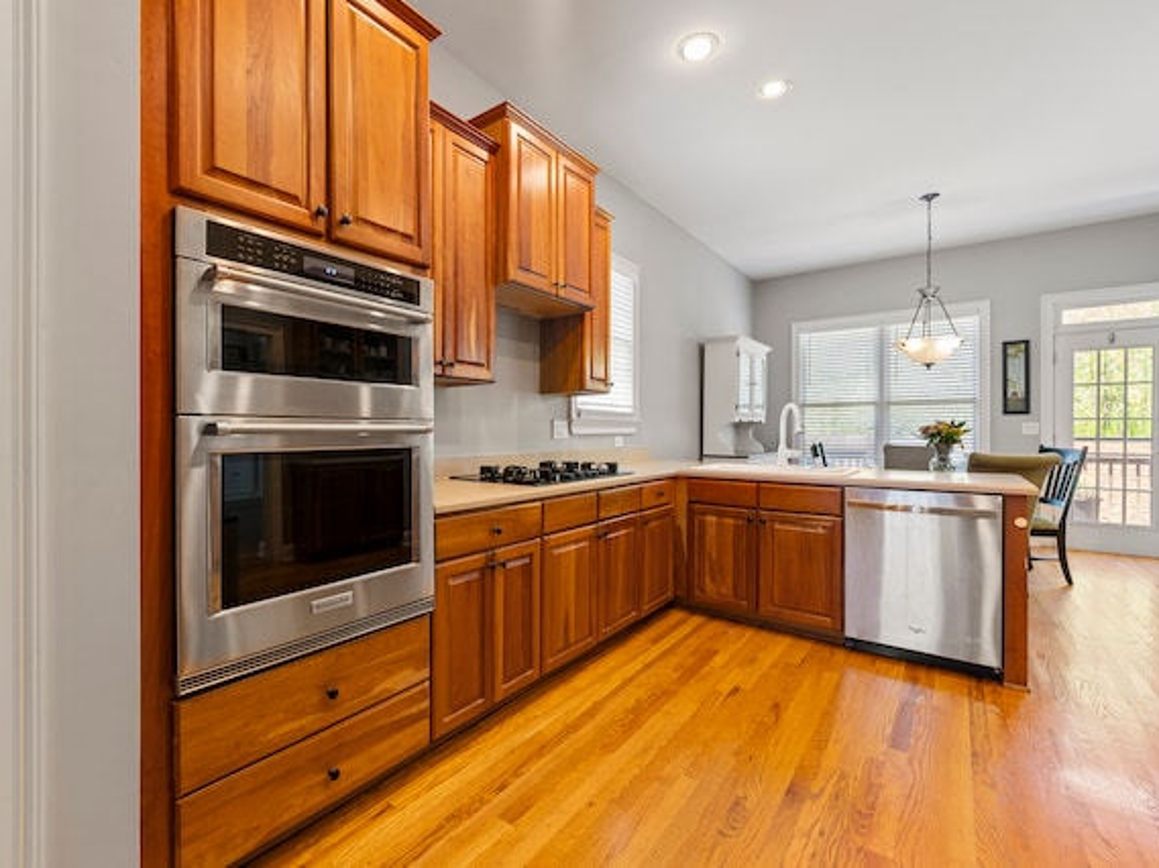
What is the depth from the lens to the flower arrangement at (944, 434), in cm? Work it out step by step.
Edges: (918, 433), (970, 431)
True span across the view ~ 33.6 cm
Span in pixels = sqrt((970 - 918)**2 + (433 - 431)**2) = 52 px
Focal length ~ 550 px
Depth = focal length * true span / span in pixels = 550 * 33.6 / 52 = 355.4 cm
